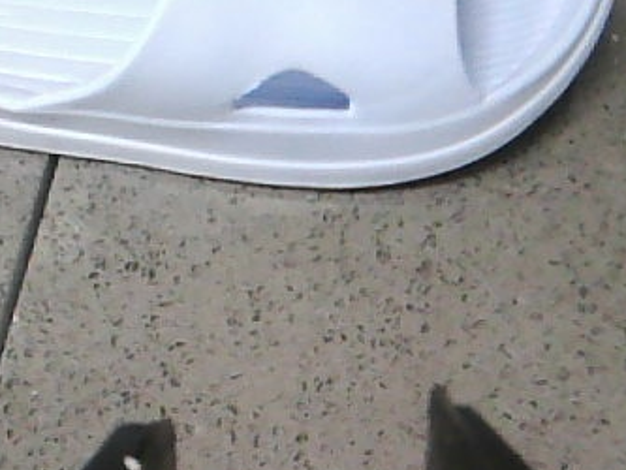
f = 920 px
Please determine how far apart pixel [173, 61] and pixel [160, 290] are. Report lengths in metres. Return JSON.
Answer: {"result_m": 0.061}
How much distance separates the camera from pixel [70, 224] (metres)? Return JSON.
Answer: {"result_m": 0.259}
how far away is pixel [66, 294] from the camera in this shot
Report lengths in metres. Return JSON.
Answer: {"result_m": 0.248}
